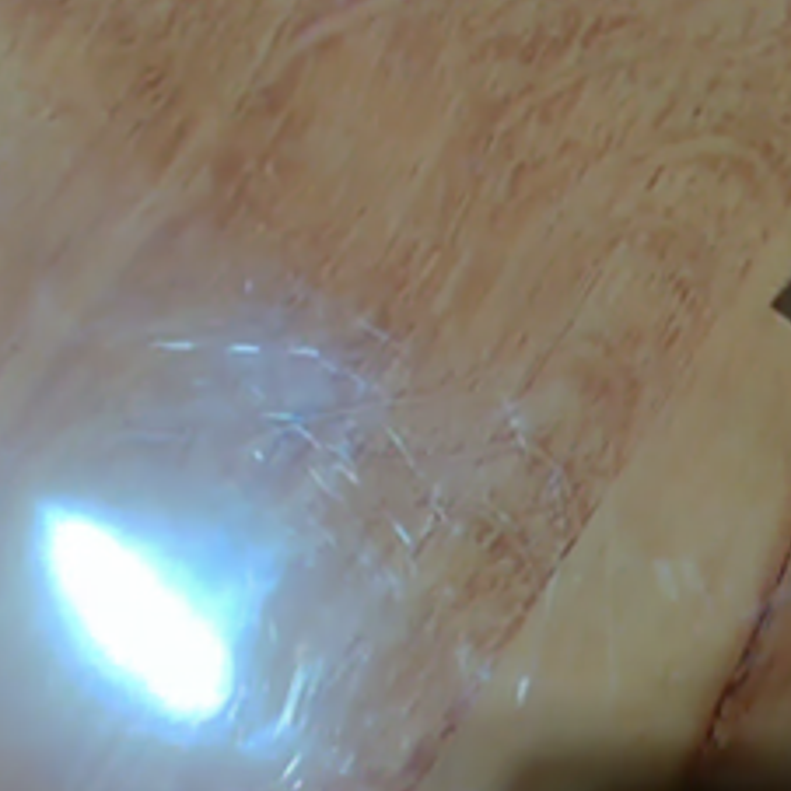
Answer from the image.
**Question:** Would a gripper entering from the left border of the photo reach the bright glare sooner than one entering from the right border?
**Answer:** yes

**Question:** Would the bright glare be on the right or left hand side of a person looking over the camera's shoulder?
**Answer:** left

